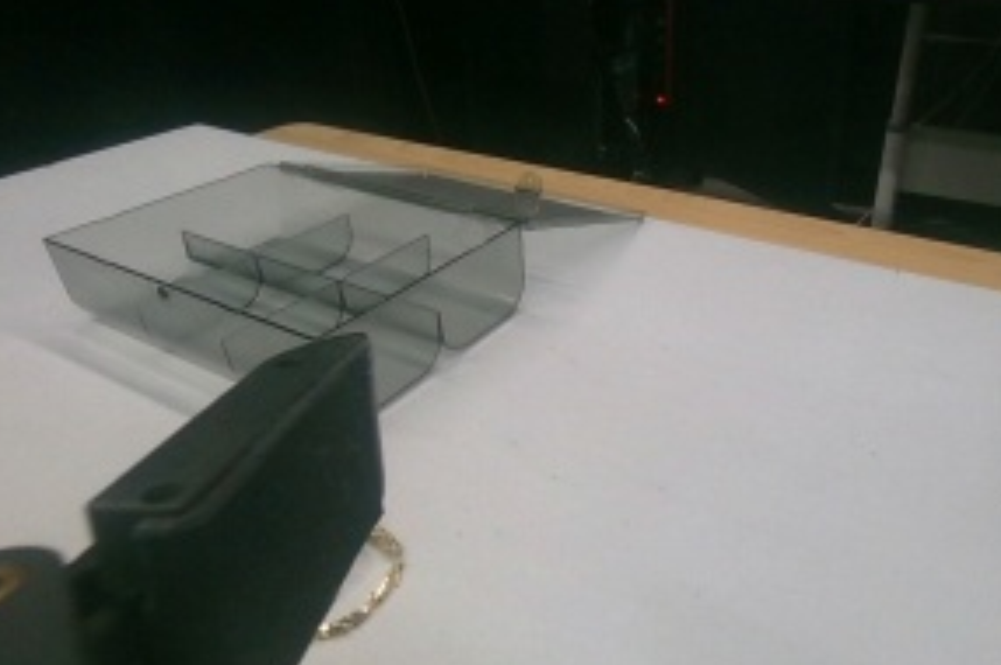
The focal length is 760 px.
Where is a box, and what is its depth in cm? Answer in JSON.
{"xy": [285, 288], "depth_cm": 37.5}
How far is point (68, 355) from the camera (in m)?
0.34
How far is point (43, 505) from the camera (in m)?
0.26
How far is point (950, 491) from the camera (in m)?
0.26
